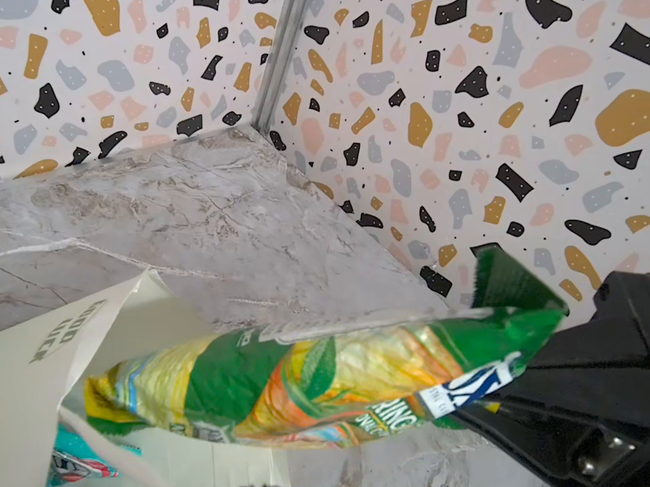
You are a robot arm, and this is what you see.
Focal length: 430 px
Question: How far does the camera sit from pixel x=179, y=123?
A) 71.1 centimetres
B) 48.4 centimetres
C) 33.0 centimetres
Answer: A)

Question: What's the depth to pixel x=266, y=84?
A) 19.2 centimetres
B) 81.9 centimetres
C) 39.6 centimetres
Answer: B)

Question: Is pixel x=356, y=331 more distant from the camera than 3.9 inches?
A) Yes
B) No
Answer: A)

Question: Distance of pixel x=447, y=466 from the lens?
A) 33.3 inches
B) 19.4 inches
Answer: B)

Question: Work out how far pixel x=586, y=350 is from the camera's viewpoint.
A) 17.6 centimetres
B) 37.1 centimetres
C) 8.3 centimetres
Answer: A)

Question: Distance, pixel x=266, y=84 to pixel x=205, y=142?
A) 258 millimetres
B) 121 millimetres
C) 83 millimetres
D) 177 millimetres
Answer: D)

